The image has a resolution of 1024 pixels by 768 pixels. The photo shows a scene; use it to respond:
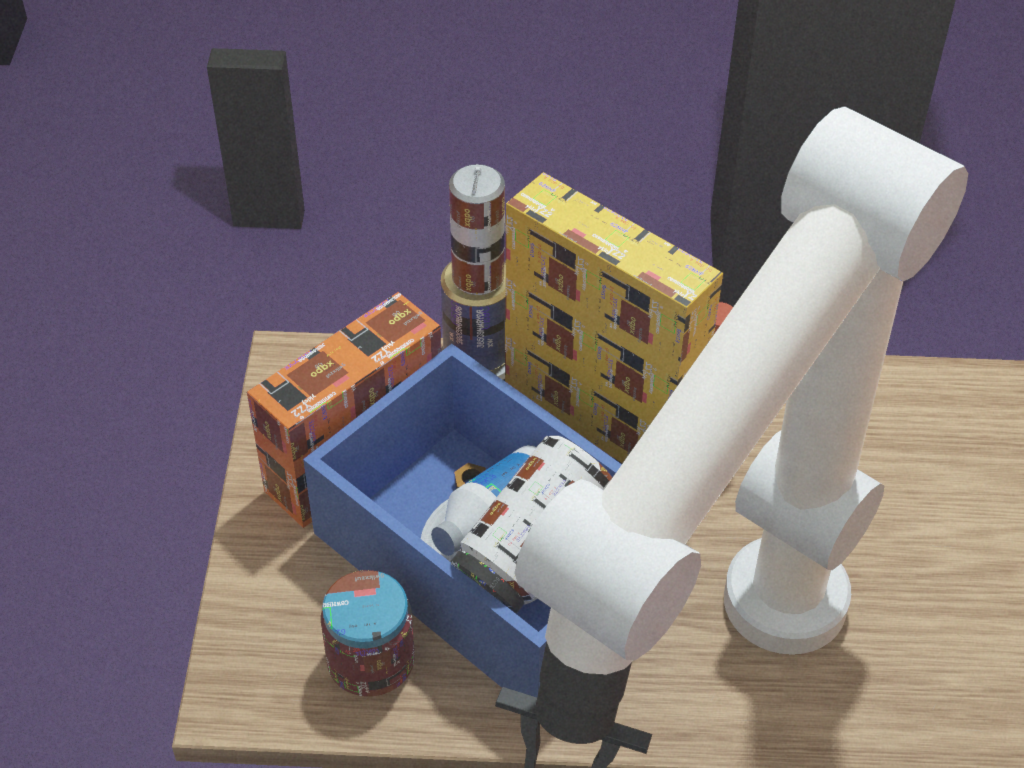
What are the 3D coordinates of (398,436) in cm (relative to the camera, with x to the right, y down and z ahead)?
(-11.3, 5.2, 167.6)

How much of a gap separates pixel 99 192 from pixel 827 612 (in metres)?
2.059

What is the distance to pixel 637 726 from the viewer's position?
1.538m

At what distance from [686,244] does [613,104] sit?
1.367 ft

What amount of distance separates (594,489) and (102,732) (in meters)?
1.513

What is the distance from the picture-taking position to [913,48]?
2.566 m

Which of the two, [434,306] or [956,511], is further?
[434,306]

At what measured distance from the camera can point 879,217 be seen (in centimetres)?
115.4

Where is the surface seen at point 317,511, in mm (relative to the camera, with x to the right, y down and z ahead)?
(-189, 124, 1635)

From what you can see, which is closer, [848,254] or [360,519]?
[848,254]

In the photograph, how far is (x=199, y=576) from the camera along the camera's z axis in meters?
2.659

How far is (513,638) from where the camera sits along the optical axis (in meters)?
1.481

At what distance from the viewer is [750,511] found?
4.878ft

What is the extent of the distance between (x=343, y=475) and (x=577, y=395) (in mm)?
246

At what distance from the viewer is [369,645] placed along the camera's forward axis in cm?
148.9

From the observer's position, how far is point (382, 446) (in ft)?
5.455

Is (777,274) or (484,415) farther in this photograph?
(484,415)
